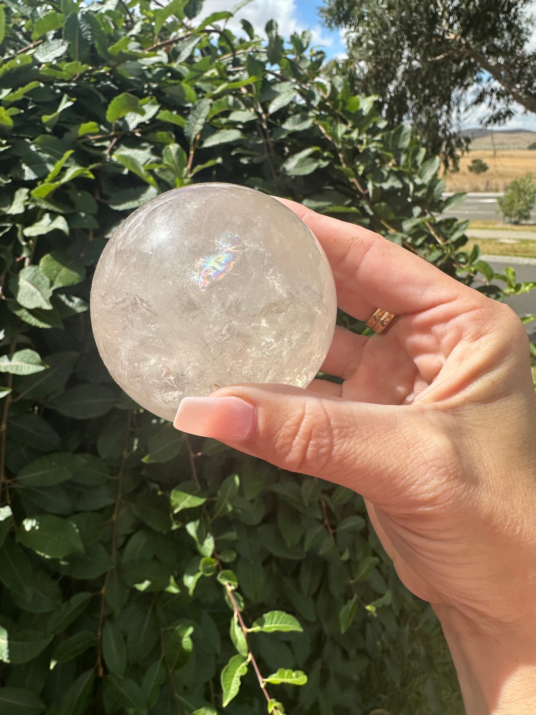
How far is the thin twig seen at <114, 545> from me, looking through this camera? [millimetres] 383 millimetres
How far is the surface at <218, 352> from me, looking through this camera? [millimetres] 307 millimetres
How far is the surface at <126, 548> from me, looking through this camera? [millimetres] 380 millimetres
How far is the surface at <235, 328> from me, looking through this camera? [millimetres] 304 millimetres
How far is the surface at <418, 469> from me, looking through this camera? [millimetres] 327 millimetres
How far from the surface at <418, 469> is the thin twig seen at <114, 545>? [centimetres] 16.5 centimetres
